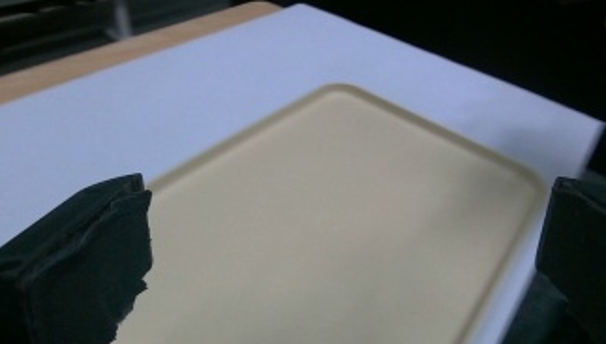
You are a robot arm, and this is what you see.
- Please give distance of the surface at [411, 297] from the surface at [121, 247]. I need it in inches.
- Approx. 10.2in
- From where the camera stands, is the surface at [121, 247] or the surface at [38, 187] closer?
- The surface at [121, 247]
- How much distance lies between the surface at [89, 341] and the surface at [83, 15], point to point? I need it in inches.
- Approx. 96.7in
- Give me the range from the camera to the surface at [454, 324]. I need it in inches.
- Approx. 11.1in
- Give me the range from the camera to the surface at [411, 297]. I need it in inches.
- Approx. 11.6in
- What's the depth to the surface at [398, 181]? I need it in inches.
- Approx. 15.4in
